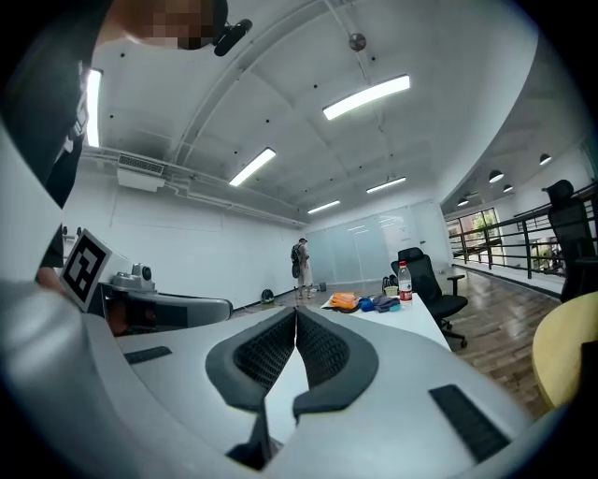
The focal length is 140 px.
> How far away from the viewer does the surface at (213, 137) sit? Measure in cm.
235.5 centimeters or so.
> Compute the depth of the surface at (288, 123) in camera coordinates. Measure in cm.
About 246.5 centimeters.
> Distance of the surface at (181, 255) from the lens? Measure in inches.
I'd estimate 109.2 inches.
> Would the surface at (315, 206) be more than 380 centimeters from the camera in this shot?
yes
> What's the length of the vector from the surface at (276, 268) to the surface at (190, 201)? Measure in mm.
Estimated: 3459 millimeters.
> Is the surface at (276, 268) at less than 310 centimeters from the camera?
no
